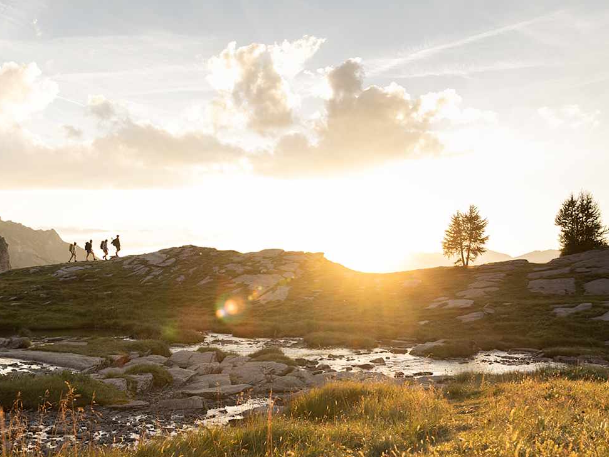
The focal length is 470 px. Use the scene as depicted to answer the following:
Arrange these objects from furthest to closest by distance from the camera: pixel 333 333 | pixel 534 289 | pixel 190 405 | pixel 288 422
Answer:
1. pixel 534 289
2. pixel 333 333
3. pixel 190 405
4. pixel 288 422

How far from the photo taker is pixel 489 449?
649 cm

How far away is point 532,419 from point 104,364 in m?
20.2

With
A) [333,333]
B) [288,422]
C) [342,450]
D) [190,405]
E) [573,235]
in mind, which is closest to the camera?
[342,450]

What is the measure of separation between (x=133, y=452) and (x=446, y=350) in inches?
964

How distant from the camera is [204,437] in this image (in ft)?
31.2

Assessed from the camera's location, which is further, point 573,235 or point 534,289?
point 573,235

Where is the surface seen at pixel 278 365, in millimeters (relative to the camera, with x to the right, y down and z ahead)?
(-1273, 6626, 22725)

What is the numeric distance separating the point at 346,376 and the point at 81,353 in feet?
48.3

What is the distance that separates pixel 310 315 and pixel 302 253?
83.6 feet

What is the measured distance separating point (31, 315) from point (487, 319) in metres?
39.3

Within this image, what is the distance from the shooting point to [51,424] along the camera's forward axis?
13885mm

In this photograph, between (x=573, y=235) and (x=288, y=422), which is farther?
(x=573, y=235)

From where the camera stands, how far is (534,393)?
1368 centimetres

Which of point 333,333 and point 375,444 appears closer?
point 375,444

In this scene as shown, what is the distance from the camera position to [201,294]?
185 ft

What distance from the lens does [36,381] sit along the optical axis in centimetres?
1680

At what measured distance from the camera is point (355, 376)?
69.6 feet

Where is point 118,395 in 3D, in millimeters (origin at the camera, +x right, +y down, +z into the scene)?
(-6779, 6096, 17158)

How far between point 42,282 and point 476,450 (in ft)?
208

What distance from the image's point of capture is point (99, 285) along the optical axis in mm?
58968

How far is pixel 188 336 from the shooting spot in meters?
33.9

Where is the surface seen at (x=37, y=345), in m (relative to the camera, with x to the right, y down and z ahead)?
(-16.02, 7.04, 28.22)
